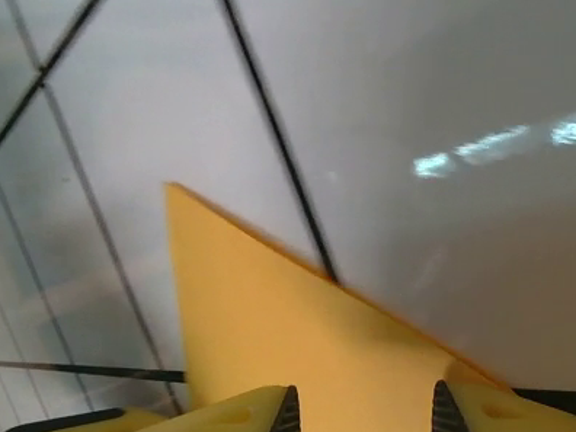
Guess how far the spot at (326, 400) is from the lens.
12.3 centimeters
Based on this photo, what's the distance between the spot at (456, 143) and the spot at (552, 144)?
1.4 centimeters
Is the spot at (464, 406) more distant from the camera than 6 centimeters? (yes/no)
yes
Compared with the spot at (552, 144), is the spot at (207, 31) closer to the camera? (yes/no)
no
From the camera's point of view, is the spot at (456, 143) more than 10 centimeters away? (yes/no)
no
